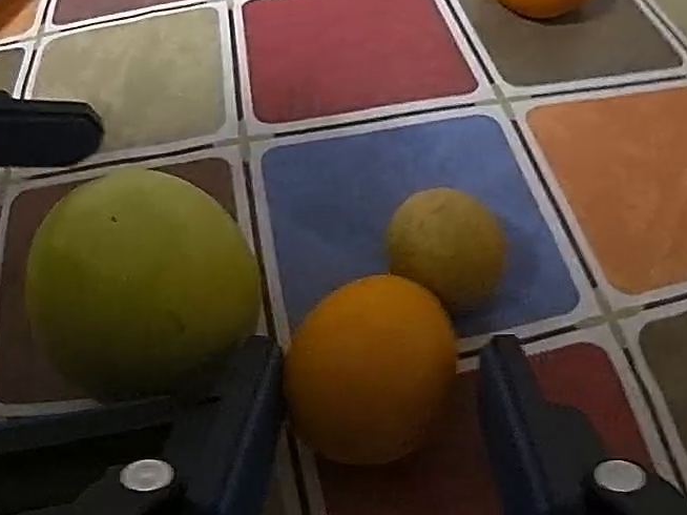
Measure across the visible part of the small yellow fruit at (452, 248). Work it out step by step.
Real size ≈ 2.8 cm
Edge pixels: (395, 210), (501, 280)
Size in pixels = √((501 − 395)² + (280 − 210)²) = 127 px
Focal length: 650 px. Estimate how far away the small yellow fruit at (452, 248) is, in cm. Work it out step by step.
Distance = focal length × real size / size in pixels = 650 × 2.8 / 127 = 14.3 cm
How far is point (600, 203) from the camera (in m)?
0.17
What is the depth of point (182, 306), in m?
0.11
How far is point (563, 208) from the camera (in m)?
0.17
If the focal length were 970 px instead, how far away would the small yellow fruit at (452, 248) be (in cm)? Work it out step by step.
Distance = focal length × real size / size in pixels = 970 × 2.8 / 127 = 21.4 cm
